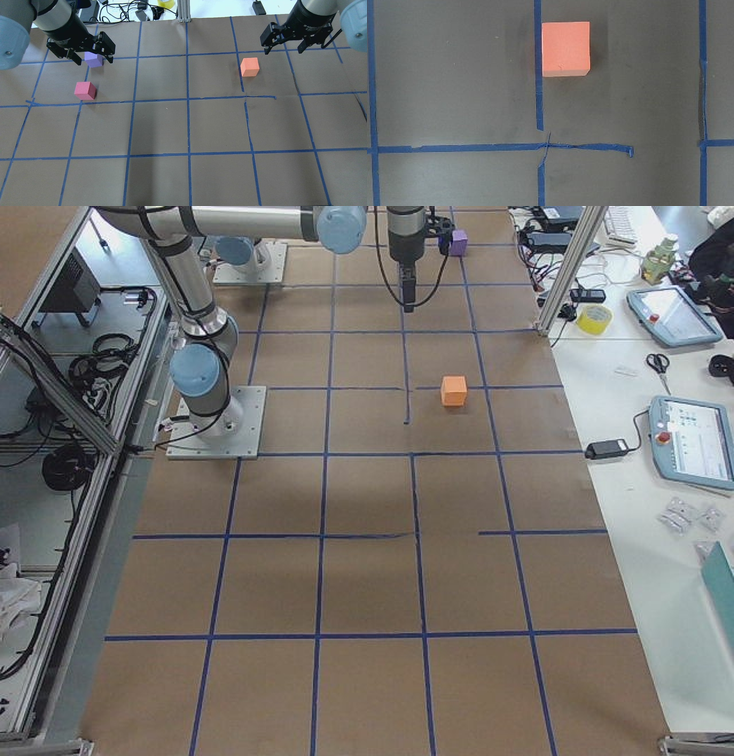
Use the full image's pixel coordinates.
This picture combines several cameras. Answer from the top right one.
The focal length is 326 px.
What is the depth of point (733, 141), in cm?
47.5
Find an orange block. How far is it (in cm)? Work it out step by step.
Pixel: (566, 47)
Endpoints: (566, 21), (566, 75)
Apparent size = 75 - 21 = 54 px
Actual size ≈ 6.8 cm
Depth = focal length · actual size / apparent size = 326 · 6.8 / 54 = 41.1 cm
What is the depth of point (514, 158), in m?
0.479
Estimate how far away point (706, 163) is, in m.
0.477
